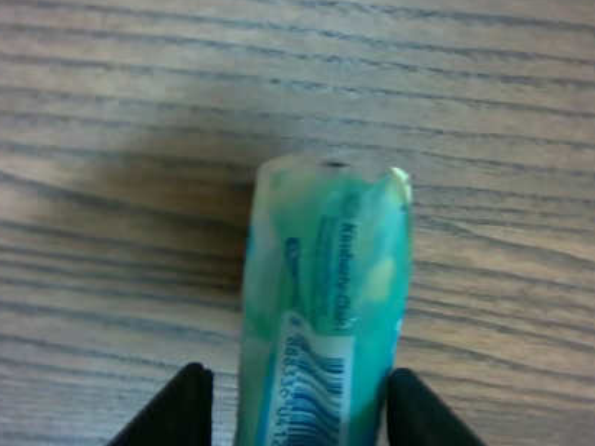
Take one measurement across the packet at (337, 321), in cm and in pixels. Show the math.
Actual size ~ 2.9 cm
Edge pixels: (244, 316), (400, 326)
Size in pixels = sqrt((400 - 244)**2 + (326 - 316)**2) = 156 px
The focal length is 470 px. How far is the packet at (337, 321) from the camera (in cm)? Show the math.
Distance = focal length * actual size / size in pixels = 470 * 2.9 / 156 = 8.7 cm
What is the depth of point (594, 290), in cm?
14.6
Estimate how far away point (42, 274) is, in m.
0.12
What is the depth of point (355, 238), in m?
0.08
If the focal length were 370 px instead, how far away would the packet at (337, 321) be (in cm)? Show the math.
Distance = focal length * actual size / size in pixels = 370 * 2.9 / 156 = 6.9 cm
